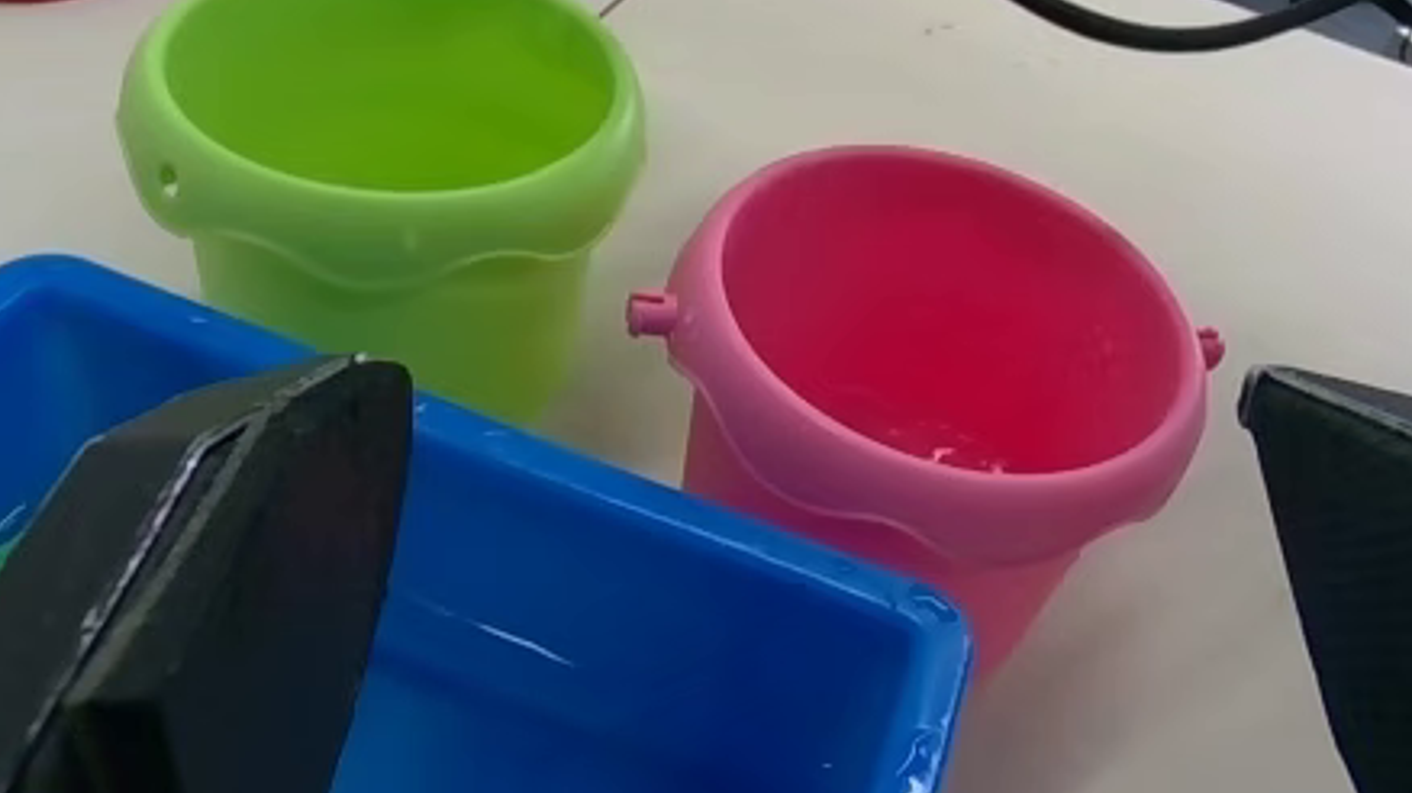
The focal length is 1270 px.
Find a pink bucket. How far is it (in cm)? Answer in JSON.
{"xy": [946, 430], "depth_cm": 34.0}
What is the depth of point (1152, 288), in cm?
30.1
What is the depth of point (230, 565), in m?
0.07
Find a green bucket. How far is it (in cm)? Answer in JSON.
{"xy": [349, 230], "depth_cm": 27.2}
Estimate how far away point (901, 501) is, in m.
0.25
